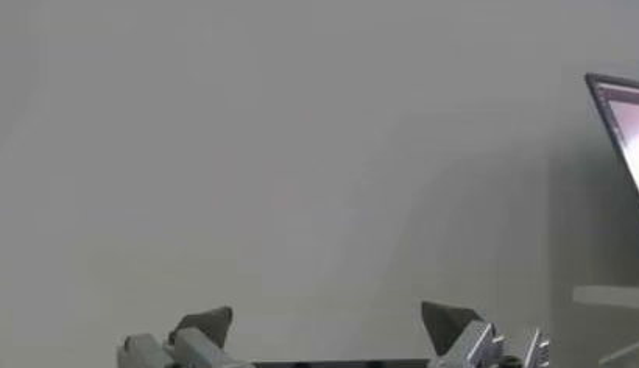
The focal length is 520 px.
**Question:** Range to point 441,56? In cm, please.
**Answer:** Approximately 69.5cm

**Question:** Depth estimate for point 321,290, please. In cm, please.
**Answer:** Approximately 58.3cm

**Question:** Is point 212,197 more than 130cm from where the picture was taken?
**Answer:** No

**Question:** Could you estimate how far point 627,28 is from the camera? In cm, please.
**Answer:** Approximately 82.6cm

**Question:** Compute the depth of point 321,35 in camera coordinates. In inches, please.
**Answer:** Approximately 25.2in

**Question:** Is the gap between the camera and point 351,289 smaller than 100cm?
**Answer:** Yes

